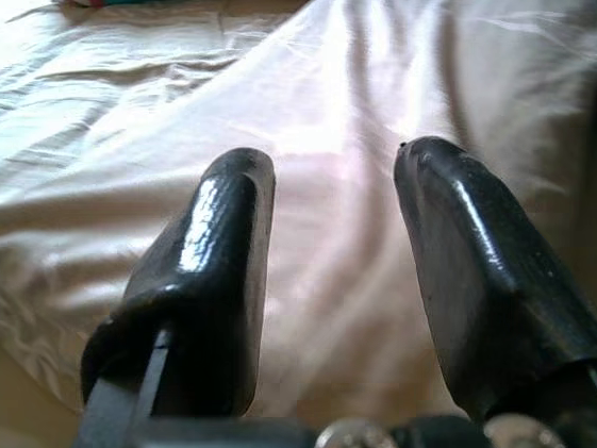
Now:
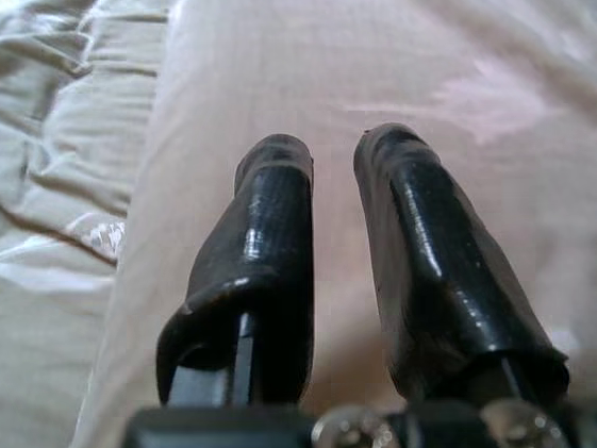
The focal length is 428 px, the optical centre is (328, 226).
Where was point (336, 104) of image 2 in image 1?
hidden
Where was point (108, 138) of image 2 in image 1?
hidden
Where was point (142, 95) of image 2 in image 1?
hidden
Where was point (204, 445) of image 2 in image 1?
on the gripper
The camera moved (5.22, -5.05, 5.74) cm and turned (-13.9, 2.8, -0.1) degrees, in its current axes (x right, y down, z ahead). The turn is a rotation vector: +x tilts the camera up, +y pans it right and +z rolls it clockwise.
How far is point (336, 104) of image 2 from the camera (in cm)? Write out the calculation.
Same point in image 1: hidden, so can't triangulate
Depth by eye: about 21.4 cm
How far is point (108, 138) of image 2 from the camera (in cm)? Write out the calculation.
Same point in image 1: hidden, so can't triangulate
Depth by eye: about 38.6 cm
